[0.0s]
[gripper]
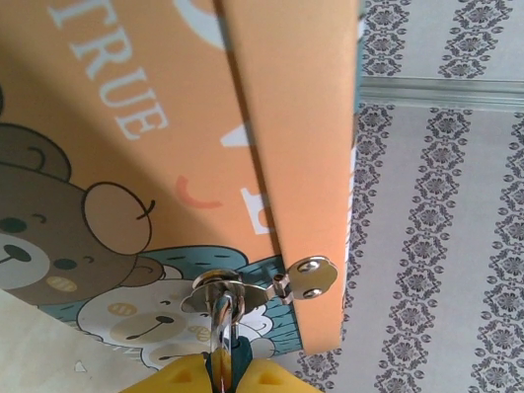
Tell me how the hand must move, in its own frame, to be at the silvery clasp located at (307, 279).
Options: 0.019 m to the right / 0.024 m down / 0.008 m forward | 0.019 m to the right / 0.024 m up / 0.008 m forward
0.019 m to the right / 0.024 m up / 0.008 m forward

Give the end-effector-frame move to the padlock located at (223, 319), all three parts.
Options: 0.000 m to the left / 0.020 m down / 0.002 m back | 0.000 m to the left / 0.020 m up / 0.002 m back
0.000 m to the left / 0.020 m up / 0.002 m back

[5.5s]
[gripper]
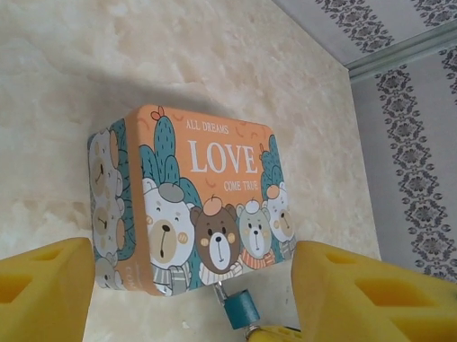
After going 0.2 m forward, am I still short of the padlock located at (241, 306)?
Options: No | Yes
No

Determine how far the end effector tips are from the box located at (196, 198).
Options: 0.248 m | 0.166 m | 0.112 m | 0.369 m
0.166 m

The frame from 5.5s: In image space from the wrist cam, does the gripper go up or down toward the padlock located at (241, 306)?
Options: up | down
down

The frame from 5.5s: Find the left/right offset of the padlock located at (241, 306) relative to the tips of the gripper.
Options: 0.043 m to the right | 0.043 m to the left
0.043 m to the right

